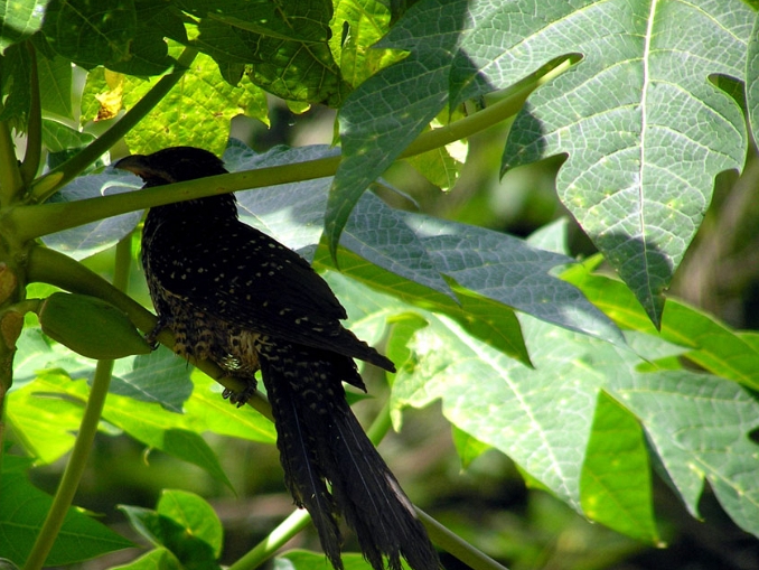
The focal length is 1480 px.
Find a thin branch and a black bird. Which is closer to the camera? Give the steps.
Thin branch: at (255, 177), depth ~ 89.0 cm
Black bird: at (290, 352), depth ~ 121.4 cm
Compare the depths: 89.0 < 121.4
Answer: thin branch
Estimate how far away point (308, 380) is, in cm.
116.9
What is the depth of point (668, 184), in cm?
81.7
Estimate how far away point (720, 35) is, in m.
0.868
